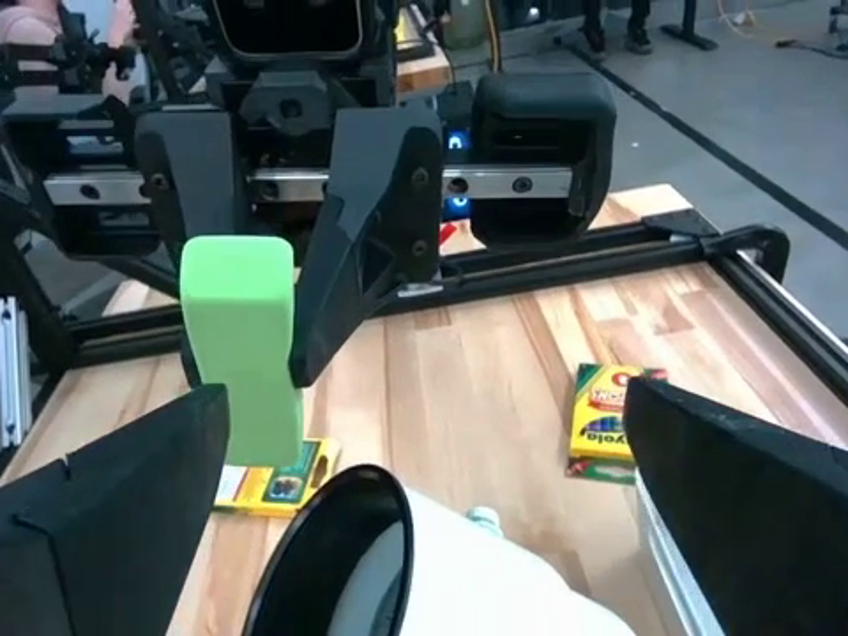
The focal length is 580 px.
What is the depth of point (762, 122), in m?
2.71
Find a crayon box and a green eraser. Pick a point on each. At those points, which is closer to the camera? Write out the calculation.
Crayon box: pixel (598, 449), depth: about 42.6 cm
Green eraser: pixel (237, 267), depth: about 11.0 cm
Compare the depths: 11.0 < 42.6
Closer to the camera: green eraser
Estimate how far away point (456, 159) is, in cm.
17.6
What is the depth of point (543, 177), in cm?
17.2
